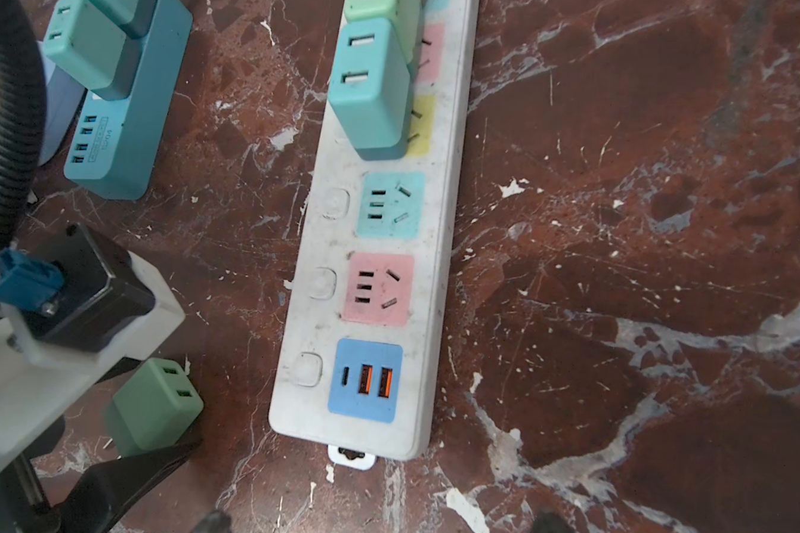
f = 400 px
Swiping the green plug away from the gripper: left or right, from the camera's view?

left

Looking through the camera, which side of the green plug does the white power strip not sit on, right or left?

left

